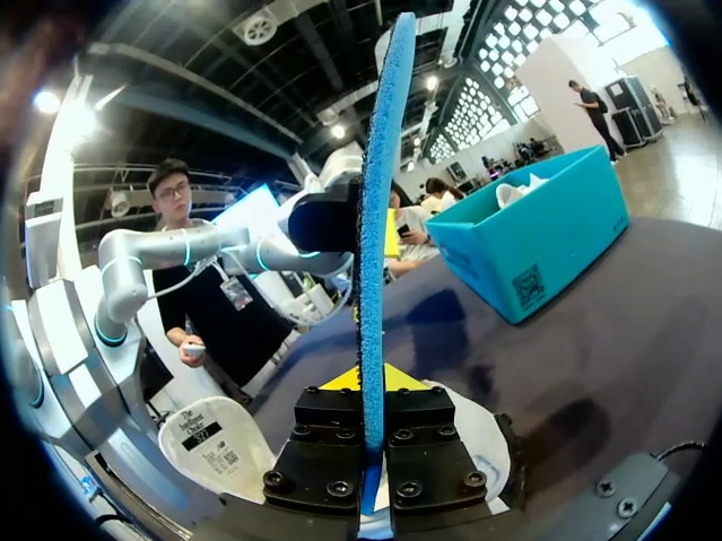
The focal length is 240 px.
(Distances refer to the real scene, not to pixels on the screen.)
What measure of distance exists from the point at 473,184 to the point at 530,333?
25.355 feet

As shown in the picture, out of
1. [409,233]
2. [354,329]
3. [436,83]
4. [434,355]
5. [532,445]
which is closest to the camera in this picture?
[532,445]

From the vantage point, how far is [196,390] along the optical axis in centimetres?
214.2

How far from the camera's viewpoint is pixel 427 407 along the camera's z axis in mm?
70

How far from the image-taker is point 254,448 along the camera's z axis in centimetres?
12.6

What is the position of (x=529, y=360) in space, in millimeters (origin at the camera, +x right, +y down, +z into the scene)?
(174, 94, 189)

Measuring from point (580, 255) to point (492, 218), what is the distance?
155 millimetres

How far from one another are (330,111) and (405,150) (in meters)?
3.028

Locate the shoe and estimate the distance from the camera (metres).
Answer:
[219, 444], 0.115 metres

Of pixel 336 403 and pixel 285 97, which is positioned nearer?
pixel 336 403

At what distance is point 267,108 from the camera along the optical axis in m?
4.487

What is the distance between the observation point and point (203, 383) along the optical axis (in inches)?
91.46

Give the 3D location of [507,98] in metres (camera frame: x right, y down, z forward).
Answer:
(4.161, -5.122, 4.594)

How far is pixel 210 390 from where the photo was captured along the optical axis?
7.753ft

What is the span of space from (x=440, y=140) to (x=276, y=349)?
26.494 ft

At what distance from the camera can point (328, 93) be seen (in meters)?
4.893

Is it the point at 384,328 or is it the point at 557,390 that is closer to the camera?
the point at 557,390

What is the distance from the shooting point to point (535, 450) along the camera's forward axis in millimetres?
102
